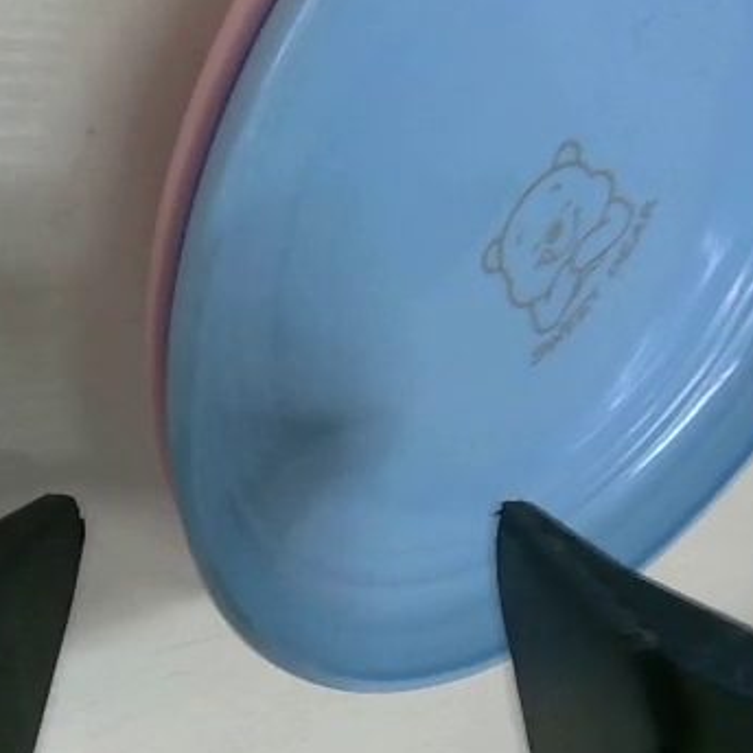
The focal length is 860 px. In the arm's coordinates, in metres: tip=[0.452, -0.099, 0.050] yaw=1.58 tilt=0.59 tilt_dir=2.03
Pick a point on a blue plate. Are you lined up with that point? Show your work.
Blue plate: pixel (561, 174)
Where the gripper would land: (244, 471)
Gap right in the image ≈ 0.073 m
Gap up in the image ≈ 0.041 m
Image right, in the arm's axes = (cos(yaw), sin(yaw)) = (cos(1.58), sin(1.58)) = (-0.009, 1.000)
Image up, in the arm's axes = (-sin(yaw), cos(yaw)) = (-1.000, -0.009)
Move = gap right × image right + gap up × image up = 0.073 × (-0.009, 1.000) + 0.041 × (-1.000, -0.009) = (-0.042, 0.073) m
New position = tip + move = (0.452, -0.099) + (-0.042, 0.073) = (0.410, -0.026) m
Distance to move = √((-0.042)² + 0.073²) = 0.084 m
Lined up (within 0.02 m)? 0.084 ≥ 0.02, so no
